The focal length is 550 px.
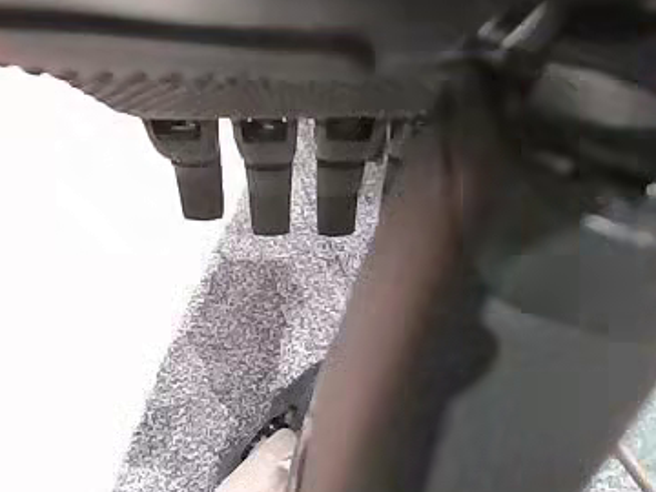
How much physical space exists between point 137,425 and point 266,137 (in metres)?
0.513

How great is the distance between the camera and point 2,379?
1.851 ft

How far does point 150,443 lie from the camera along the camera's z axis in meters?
0.558

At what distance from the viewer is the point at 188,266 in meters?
0.609

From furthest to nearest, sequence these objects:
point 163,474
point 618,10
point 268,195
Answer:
1. point 163,474
2. point 268,195
3. point 618,10

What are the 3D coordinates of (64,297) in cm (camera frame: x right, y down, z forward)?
(-28.4, 5.7, 58.8)

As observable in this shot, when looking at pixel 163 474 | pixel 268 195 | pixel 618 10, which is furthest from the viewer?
pixel 163 474

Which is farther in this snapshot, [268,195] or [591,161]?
[268,195]

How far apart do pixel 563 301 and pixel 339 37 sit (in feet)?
0.106

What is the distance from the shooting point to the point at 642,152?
52mm

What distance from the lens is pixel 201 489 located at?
21.62 inches

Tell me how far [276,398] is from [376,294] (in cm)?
54.1

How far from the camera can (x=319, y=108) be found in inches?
2.85

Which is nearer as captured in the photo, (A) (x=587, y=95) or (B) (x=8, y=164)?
(A) (x=587, y=95)

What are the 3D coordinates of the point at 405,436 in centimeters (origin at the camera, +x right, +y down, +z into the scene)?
(0.9, 2.3, 6.5)

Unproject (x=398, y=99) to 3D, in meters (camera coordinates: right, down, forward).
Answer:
(0.008, -0.017, 0.064)

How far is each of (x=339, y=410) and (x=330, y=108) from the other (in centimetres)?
4.0

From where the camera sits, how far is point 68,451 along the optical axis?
0.551 m

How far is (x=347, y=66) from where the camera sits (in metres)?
0.057

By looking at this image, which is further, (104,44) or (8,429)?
(8,429)

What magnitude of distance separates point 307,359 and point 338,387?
528 mm

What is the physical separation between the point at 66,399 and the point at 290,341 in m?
0.239

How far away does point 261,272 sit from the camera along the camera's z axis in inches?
24.21
